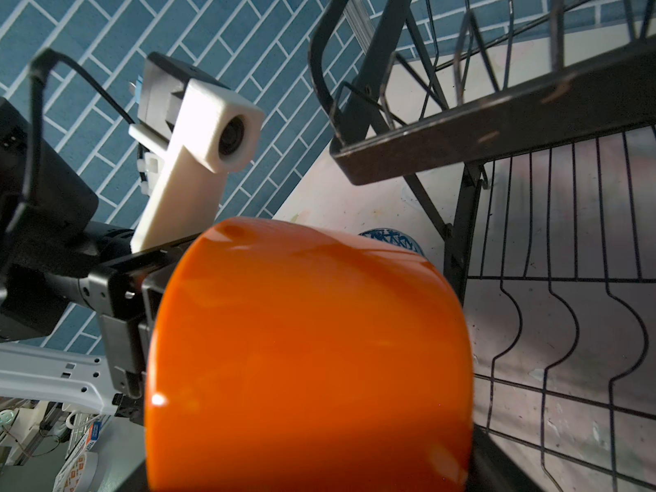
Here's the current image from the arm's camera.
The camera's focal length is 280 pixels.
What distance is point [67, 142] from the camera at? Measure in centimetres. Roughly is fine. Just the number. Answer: 49
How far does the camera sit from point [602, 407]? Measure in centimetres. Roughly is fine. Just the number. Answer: 20
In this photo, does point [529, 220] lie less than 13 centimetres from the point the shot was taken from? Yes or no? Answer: No.
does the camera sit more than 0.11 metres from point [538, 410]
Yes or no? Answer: Yes.
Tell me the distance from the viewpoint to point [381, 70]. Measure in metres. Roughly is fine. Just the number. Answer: 0.15
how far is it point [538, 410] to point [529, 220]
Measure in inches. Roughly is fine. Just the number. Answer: 7
